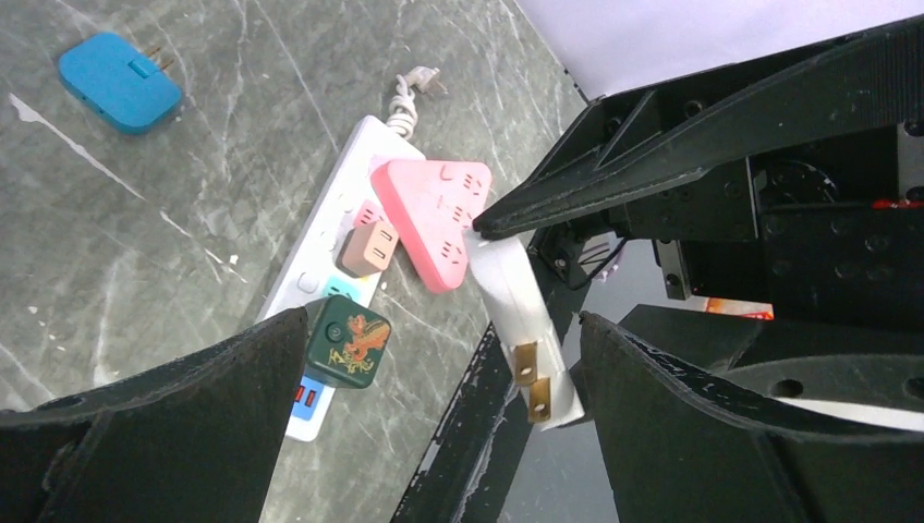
1. From the camera's view, which side of the power strip at pixel (309,280) should I push, right or left, to slide it toward the blue two-pin plug at pixel (113,78)?
Right.
2. Scanning this photo from top to bottom, which do you reach first, the brown USB adapter at pixel (367,251) or the blue two-pin plug at pixel (113,78)?
The blue two-pin plug.
3. Does the brown USB adapter at pixel (367,251) sit sideways between the blue two-pin plug at pixel (113,78) and the image's right edge?
Yes.
